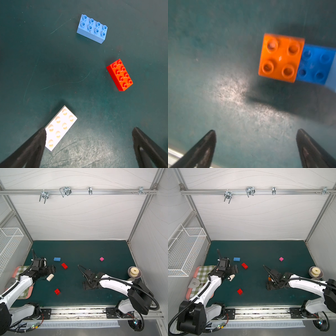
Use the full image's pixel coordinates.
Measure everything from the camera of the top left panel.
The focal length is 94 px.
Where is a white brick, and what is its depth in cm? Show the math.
Location: (60, 127)
Opposite edges: (49, 122), (65, 134)
Size in the image = sqrt((65 - 49)^2 + (134 - 122)^2) = 20 px
Physical size ≈ 3.2 cm
Depth = focal length * physical size / size in the image = 94 * 3.2 / 20 = 15.0 cm
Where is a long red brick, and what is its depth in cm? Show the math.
Location: (119, 74)
Opposite edges: (113, 62), (127, 88)
Size in the image = sqrt((127 - 113)^2 + (88 - 62)^2) = 30 px
Physical size ≈ 6.1 cm
Depth = focal length * physical size / size in the image = 94 * 6.1 / 30 = 19.1 cm
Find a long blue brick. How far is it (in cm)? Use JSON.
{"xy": [91, 28], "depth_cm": 19.9}
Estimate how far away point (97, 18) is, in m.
0.23
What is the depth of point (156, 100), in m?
0.25
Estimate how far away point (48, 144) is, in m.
0.15
